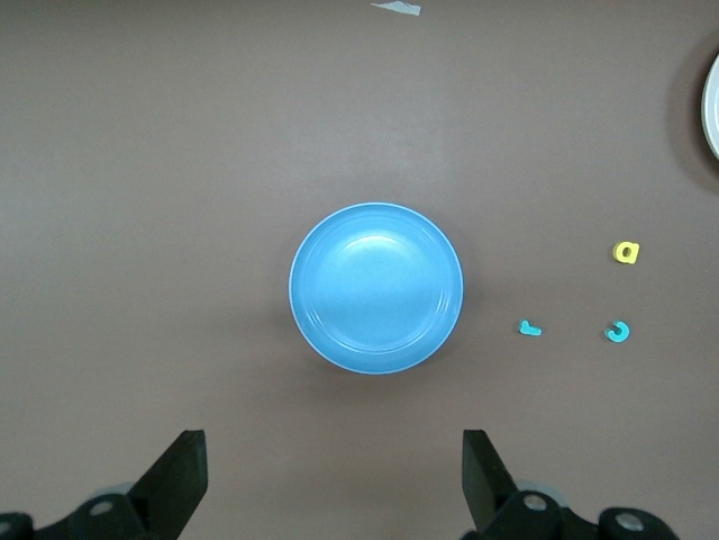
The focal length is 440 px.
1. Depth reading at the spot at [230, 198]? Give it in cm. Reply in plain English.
The spot at [230, 198] sits about 51.0 centimeters away.
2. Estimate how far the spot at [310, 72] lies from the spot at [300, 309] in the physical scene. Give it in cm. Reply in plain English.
I'd say 27.0 centimeters.
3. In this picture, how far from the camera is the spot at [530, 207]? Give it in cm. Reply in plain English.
The spot at [530, 207] sits about 50.6 centimeters away.
